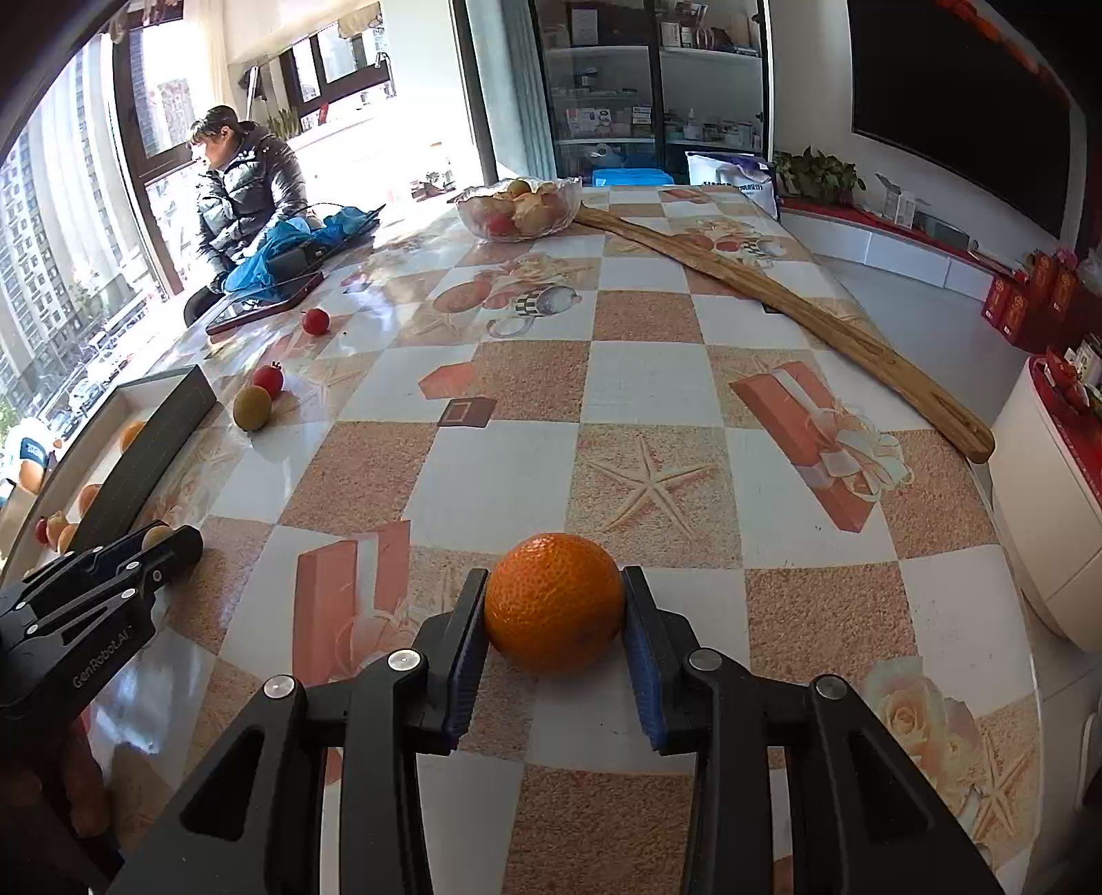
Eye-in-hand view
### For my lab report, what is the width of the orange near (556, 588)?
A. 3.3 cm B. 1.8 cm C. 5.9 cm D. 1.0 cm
A. 3.3 cm

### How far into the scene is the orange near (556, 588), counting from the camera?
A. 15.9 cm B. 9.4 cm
B. 9.4 cm

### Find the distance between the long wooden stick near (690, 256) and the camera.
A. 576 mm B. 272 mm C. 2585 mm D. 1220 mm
B. 272 mm

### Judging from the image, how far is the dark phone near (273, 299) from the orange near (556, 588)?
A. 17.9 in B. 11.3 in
A. 17.9 in

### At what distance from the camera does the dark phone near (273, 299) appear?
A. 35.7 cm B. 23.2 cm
A. 35.7 cm

